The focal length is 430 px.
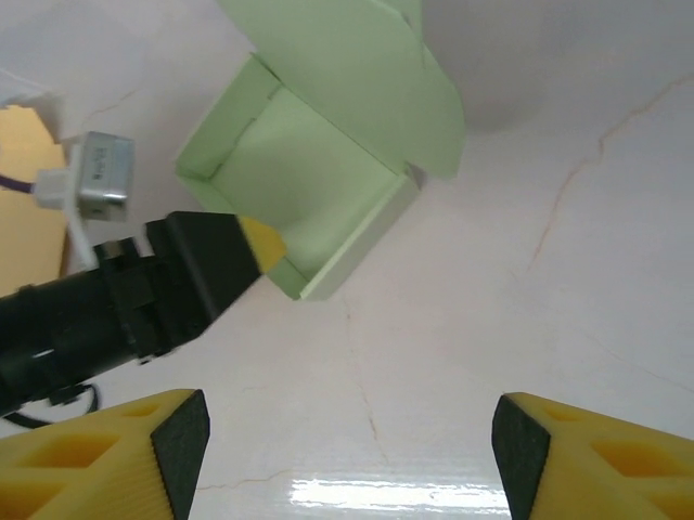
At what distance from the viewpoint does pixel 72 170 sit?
0.232 metres

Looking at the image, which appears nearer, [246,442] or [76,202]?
[76,202]

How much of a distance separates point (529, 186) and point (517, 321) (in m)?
0.083

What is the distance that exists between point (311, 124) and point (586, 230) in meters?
0.201

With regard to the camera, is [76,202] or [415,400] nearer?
[76,202]

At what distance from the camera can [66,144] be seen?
0.427 m

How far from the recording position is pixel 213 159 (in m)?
0.352

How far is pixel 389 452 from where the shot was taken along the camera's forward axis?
281 mm

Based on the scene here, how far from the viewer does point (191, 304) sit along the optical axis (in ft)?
0.697

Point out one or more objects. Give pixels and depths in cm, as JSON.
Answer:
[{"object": "green box", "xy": [315, 184], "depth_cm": 31.8}]

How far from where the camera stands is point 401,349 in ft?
0.931

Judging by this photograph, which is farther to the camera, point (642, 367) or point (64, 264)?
point (64, 264)

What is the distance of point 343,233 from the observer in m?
0.306

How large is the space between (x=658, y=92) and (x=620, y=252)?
0.094 m

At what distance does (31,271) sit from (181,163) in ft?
0.714

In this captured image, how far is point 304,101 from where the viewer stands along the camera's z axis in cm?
32.5

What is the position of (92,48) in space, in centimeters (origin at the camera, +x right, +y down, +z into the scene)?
(-25.4, -21.3, 42.4)

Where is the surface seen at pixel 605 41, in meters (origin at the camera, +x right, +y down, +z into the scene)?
(0.156, -0.131, 0.253)
